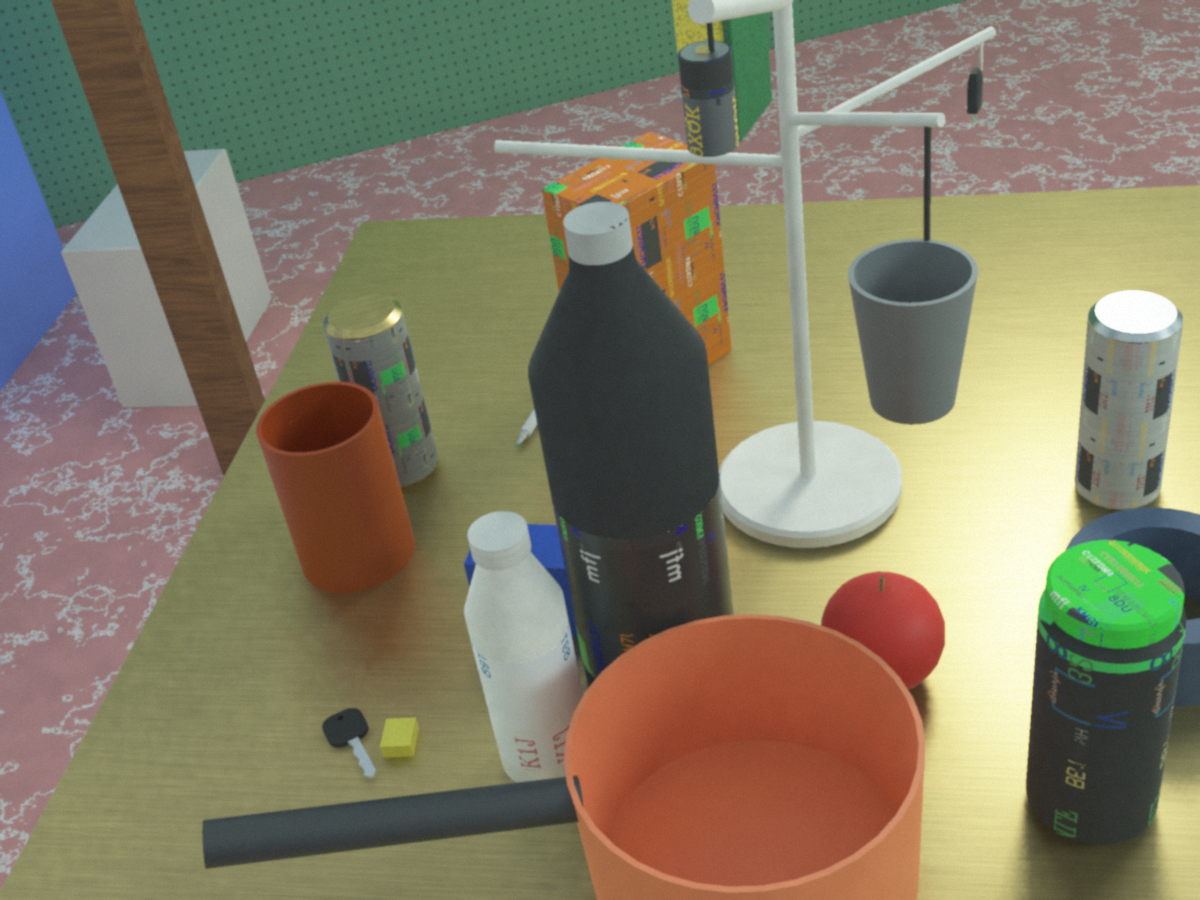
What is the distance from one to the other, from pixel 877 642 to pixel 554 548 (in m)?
0.203

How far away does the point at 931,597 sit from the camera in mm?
820

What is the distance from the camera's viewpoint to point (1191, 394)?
39.99 inches

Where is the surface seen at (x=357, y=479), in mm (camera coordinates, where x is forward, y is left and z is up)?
(918, 150, -18)

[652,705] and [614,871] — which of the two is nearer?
[614,871]

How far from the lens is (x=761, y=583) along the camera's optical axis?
922 mm

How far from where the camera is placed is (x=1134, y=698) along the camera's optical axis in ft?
2.201

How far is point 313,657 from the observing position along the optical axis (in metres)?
0.921

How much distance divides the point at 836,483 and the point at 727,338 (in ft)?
0.637

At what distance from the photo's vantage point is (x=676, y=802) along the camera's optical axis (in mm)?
791

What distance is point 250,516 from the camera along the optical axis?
104.3 cm

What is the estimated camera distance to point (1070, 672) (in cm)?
67.4

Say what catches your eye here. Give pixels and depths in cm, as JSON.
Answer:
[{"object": "cup", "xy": [913, 334], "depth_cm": 76.5}, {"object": "plug", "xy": [974, 93], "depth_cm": 87.7}]

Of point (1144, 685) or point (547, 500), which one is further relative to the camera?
point (547, 500)

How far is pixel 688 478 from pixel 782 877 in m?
0.208

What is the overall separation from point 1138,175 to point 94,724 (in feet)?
8.844

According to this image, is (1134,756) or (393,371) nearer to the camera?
(1134,756)

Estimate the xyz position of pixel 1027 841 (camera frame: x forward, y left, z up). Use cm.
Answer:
(74.8, -21.6, -19.8)
